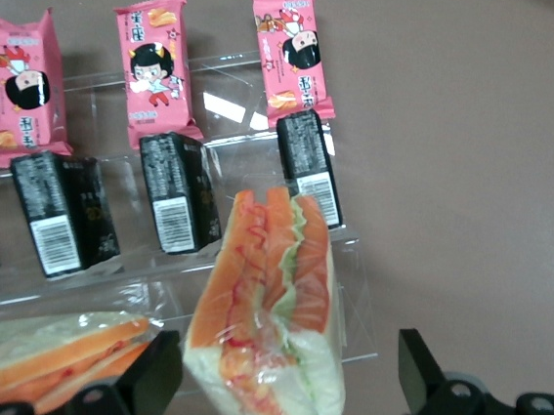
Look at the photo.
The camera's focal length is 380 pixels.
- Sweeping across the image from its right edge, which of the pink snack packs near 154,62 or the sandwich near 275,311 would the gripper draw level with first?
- the sandwich
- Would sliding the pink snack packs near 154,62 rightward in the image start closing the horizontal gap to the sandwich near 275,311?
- yes
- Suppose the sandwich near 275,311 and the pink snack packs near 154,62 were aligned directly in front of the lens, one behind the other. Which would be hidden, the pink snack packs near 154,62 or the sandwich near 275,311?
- the pink snack packs
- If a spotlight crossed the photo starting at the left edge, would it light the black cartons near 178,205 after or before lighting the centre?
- before
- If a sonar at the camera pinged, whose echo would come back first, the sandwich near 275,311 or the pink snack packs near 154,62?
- the sandwich
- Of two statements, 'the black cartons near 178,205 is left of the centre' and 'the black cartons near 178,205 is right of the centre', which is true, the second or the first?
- the first
